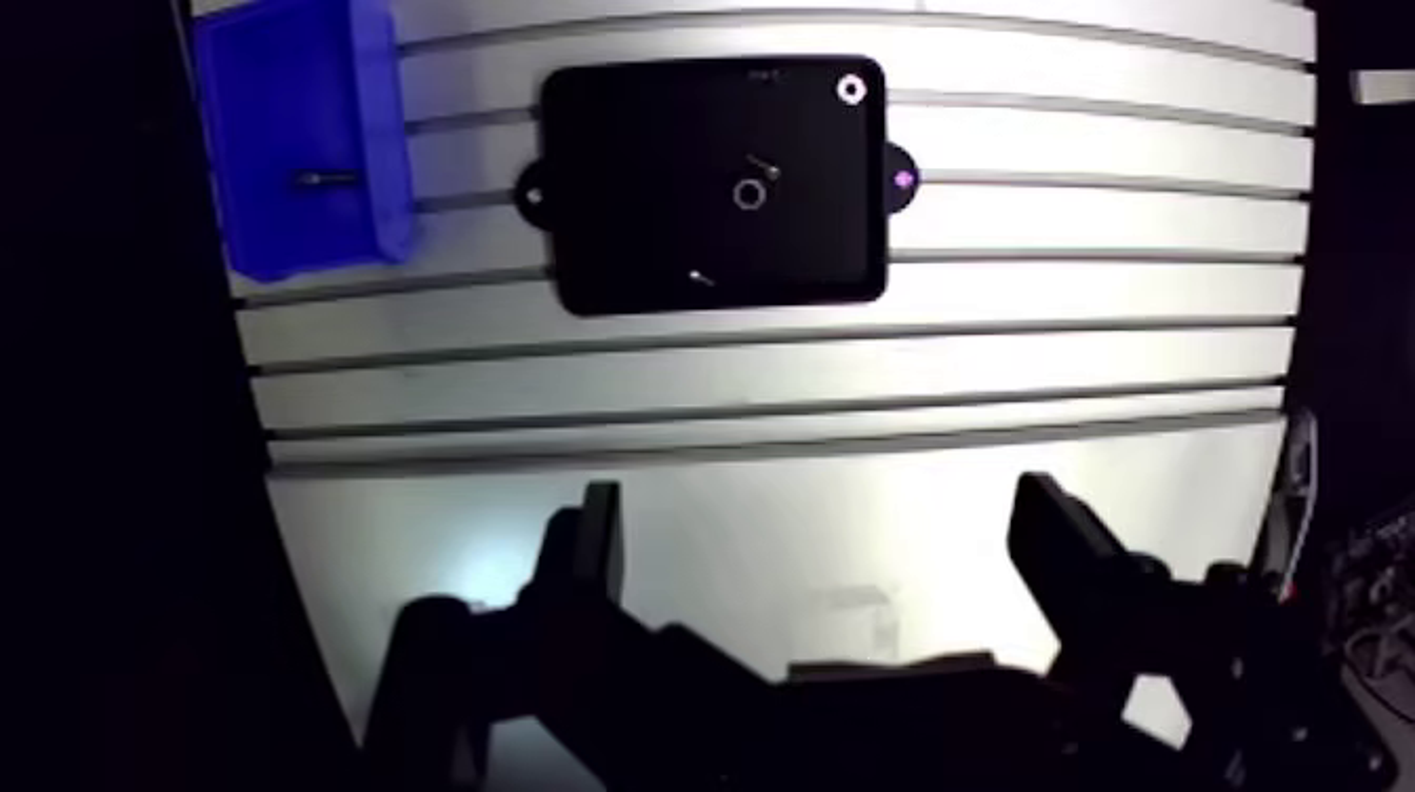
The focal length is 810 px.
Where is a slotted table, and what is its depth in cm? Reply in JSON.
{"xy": [843, 380], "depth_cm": 52.1}
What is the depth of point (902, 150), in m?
0.458
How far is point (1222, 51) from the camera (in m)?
0.432
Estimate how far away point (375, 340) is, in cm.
51.2
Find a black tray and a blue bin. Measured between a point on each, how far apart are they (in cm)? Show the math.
Black tray: pixel (630, 150), depth ≈ 46.2 cm
Blue bin: pixel (285, 108), depth ≈ 44.8 cm
Difference in the image plane ≈ 22.6 cm
Depth difference = 46.2 - 44.8 = 1.4 cm
Distance = sqrt(difference in the image plane^2 + depth difference^2) = sqrt(22.6^2 + 1.4^2) = 22.6 cm
